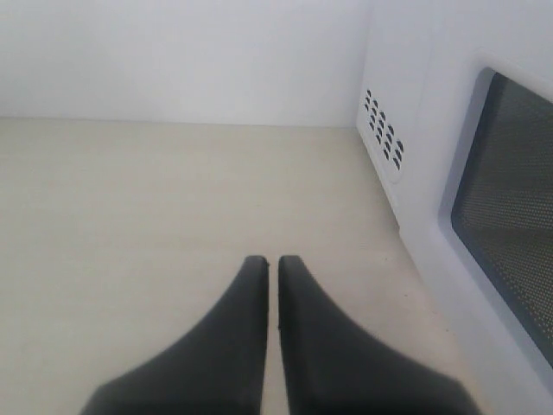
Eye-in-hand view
Weighing pixel x=449, y=364 against pixel x=79, y=158 for camera distance, the nearer is pixel x=449, y=364.
Weighing pixel x=189, y=336 against the table at x=130, y=191 for camera distance, the nearer is pixel x=189, y=336.
Weighing pixel x=321, y=106 against pixel x=55, y=237 for camera distance, the nearer is pixel x=55, y=237.
The camera is separated from pixel x=48, y=156 by 55.5 cm.
The camera depth at pixel x=369, y=87 is 54.2 cm.
The real-world distance between the table at x=130, y=191 and pixel x=48, y=156 is approximately 14.9 cm.
